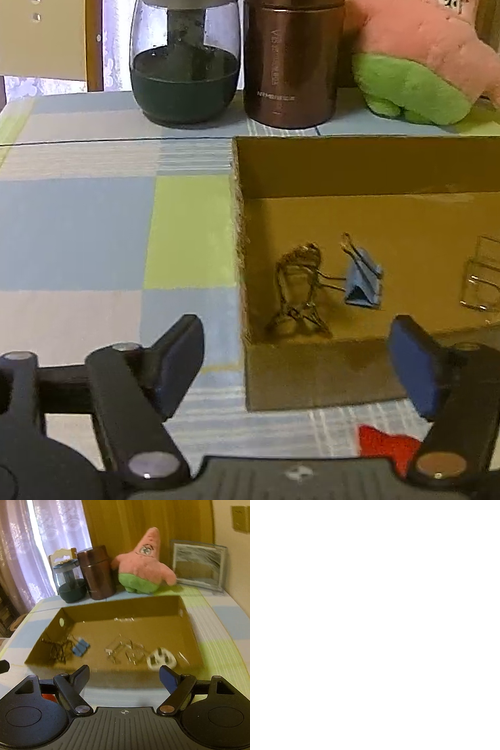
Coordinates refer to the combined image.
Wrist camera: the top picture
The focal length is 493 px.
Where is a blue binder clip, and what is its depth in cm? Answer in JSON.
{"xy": [363, 278], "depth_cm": 33.9}
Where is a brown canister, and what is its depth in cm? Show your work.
Location: (291, 41)
Opposite edges: (244, 37), (341, 40)
Span in pixels = √((341 − 244)² + (40 − 37)²) = 97 px
Actual span ≈ 10.6 cm
Depth = focal length × actual span ÷ span in pixels = 493 × 10.6 ÷ 97 = 53.9 cm
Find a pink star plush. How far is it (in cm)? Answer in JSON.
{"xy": [434, 41], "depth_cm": 50.2}
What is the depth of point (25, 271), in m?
0.329
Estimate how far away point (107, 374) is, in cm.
8.6
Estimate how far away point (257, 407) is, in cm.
26.0
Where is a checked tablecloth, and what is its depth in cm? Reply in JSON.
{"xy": [62, 215], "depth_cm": 38.7}
